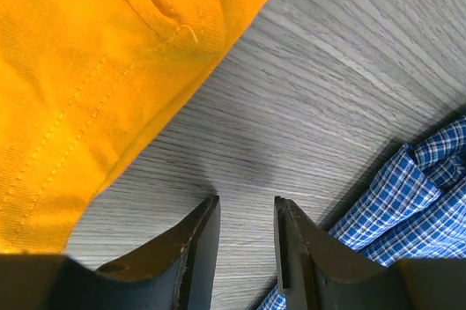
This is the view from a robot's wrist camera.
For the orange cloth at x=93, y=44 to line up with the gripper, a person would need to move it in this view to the right.
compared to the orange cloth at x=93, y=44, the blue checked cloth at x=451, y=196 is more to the right in this shot.
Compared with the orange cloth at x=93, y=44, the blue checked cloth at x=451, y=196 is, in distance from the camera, farther.
